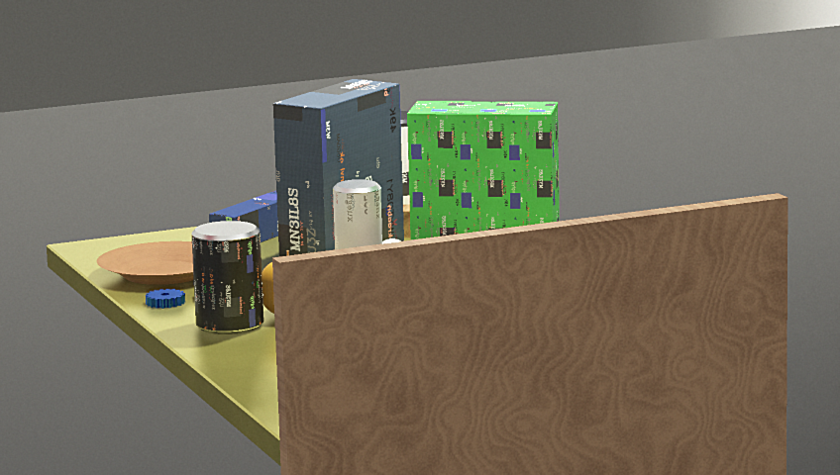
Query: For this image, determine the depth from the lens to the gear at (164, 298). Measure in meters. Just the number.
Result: 3.15
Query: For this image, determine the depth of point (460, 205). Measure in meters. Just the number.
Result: 3.11
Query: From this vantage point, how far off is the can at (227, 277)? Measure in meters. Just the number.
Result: 3.02
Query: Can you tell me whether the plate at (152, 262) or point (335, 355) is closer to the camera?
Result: point (335, 355)
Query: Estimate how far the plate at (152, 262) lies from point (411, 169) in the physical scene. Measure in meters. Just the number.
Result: 0.39
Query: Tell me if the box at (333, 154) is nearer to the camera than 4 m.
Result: yes
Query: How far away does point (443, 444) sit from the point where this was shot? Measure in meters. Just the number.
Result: 2.70
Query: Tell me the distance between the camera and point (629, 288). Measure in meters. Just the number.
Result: 2.75
